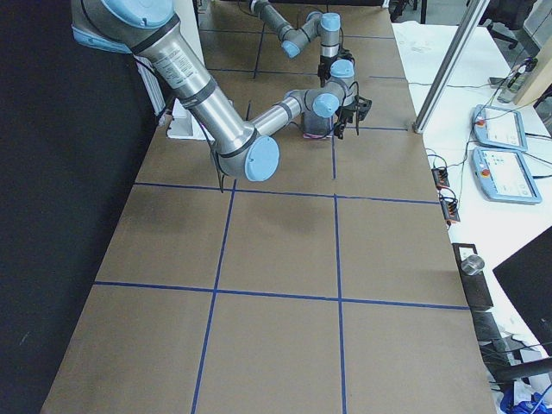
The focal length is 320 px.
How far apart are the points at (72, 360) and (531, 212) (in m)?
1.74
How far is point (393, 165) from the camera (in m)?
1.34
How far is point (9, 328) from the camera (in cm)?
82.3
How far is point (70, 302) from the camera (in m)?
1.07
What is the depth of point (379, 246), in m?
1.11
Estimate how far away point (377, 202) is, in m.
1.23
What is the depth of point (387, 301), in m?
1.00
